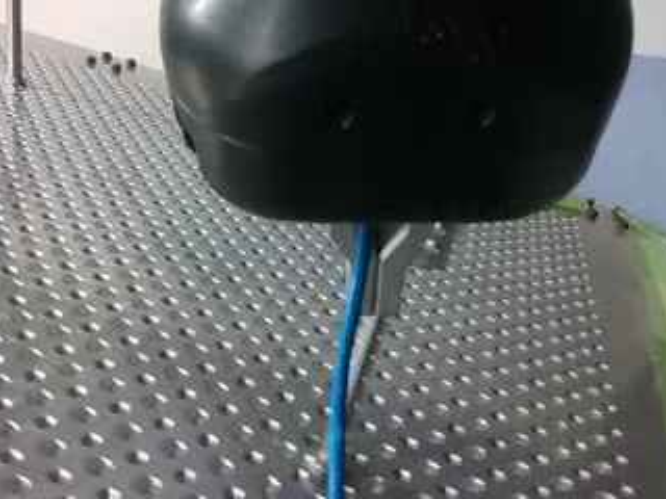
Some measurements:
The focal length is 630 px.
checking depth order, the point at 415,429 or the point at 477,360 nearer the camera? the point at 415,429
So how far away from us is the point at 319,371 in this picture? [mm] 314 mm
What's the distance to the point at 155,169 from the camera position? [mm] 479 mm
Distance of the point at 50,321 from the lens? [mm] 299 mm
